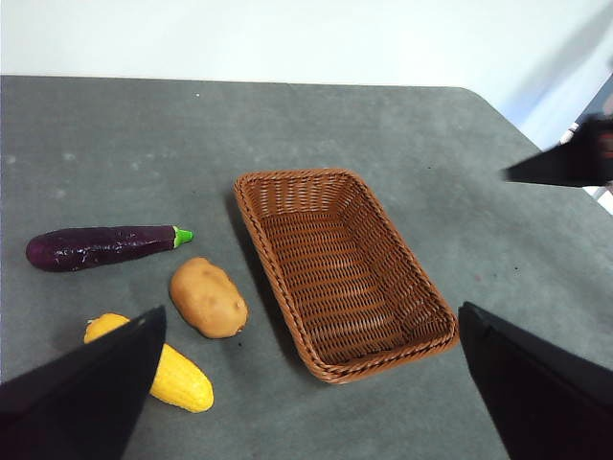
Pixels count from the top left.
In this image, the depth of the eggplant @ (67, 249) is roughly 45.0 cm.
Relative to the jaws, the side-to-side position of the wicker basket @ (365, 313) is 6.4 cm right.
Taken left-right from the claw, the potato is located 10.6 cm left.
The horizontal offset in the image from the tool tip to the eggplant is 25.3 cm left.
The axial distance from the jaws to the wicker basket is 35.4 cm.
